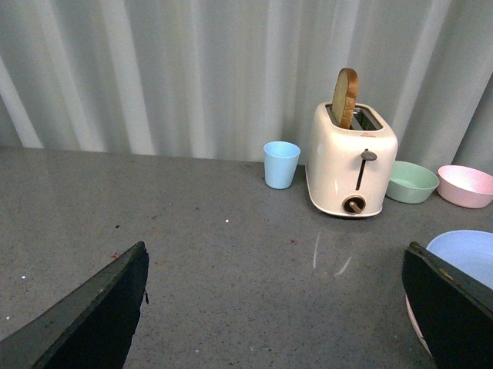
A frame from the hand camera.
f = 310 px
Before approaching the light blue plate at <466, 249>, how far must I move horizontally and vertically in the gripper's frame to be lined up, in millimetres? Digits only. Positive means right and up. [+302, -219]
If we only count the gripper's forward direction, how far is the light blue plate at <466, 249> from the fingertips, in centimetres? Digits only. 25.1
